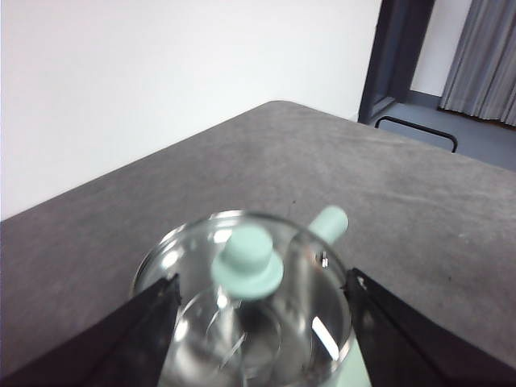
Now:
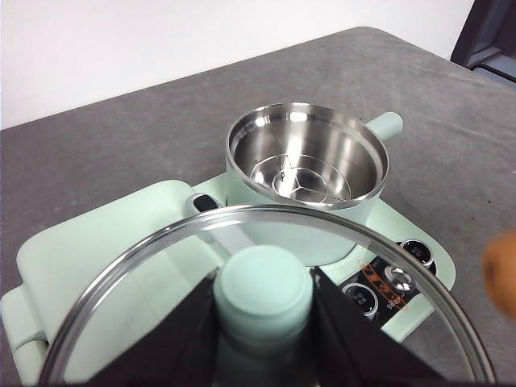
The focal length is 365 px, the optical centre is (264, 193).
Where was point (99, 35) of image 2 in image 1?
out of view
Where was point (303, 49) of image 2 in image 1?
[218, 132]
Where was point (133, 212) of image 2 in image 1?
out of view
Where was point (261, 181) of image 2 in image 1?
[190, 335]
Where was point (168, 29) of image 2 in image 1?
[53, 136]
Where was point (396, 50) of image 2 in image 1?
[311, 120]
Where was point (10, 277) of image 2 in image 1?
out of view
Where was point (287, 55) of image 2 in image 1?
[202, 140]
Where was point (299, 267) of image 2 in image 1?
moved
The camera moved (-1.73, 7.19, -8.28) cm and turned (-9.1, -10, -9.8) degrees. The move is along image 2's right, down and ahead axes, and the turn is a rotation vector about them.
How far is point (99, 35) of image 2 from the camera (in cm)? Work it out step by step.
Match in image 1: out of view, so can't triangulate
Estimated depth ≈ 57.0 cm
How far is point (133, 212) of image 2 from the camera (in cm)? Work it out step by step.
Match in image 1: out of view, so can't triangulate
Estimated depth ≈ 35.2 cm
